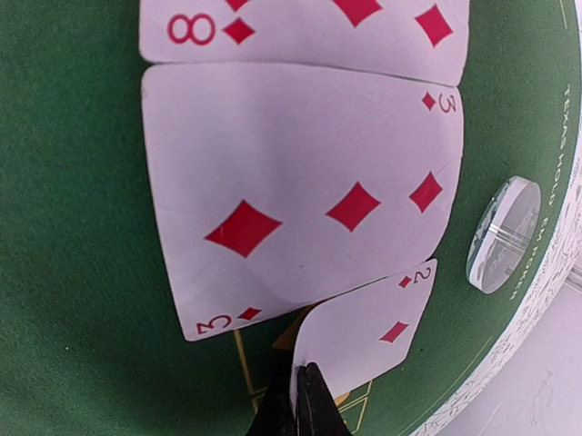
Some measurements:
Operator: Give the depth of pixel 431,374 relative to the camera. In centimeters, please.
Robot: 16.6
Operator: Give the depth of pixel 306,306 relative to the camera. In centimeters, please.
Robot: 8.1
Operator: Give the depth of pixel 112,68 relative to the camera. In centimeters, please.
Robot: 4.2
